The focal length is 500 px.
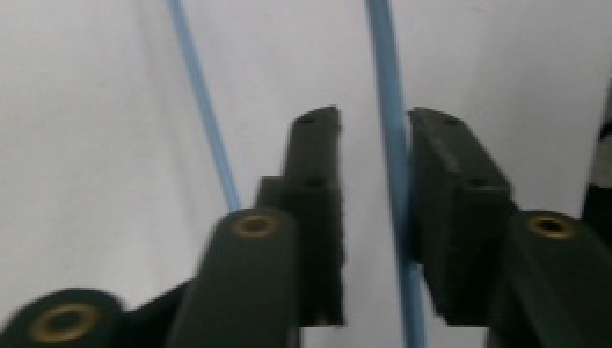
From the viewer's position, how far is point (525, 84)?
279 millimetres

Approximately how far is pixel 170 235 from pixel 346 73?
11.2 cm

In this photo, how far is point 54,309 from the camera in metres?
0.064

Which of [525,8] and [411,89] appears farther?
[525,8]

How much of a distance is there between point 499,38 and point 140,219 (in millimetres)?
217

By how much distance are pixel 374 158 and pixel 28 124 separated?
139mm

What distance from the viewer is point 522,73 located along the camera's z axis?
28.2 centimetres

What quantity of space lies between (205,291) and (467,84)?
23.3 cm

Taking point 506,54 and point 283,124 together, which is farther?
point 506,54

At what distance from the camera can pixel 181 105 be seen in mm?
212

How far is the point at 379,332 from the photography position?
0.676 ft

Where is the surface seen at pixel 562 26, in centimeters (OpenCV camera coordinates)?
(15.9, -9.2, 30.5)

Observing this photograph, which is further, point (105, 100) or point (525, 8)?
point (525, 8)

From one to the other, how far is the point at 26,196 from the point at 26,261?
0.075 ft

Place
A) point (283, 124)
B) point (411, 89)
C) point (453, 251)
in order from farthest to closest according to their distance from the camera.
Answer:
point (411, 89)
point (283, 124)
point (453, 251)

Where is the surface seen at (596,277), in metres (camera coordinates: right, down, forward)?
(0.038, 0.013, 0.061)

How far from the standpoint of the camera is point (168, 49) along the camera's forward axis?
21.7 centimetres

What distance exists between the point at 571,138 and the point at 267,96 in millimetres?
178

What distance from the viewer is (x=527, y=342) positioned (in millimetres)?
70

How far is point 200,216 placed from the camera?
7.83 inches

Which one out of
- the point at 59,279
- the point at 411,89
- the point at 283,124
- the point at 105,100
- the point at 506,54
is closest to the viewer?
the point at 59,279

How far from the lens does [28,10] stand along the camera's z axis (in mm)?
204

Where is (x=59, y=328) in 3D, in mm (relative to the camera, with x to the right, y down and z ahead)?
(-29, 18, 61)
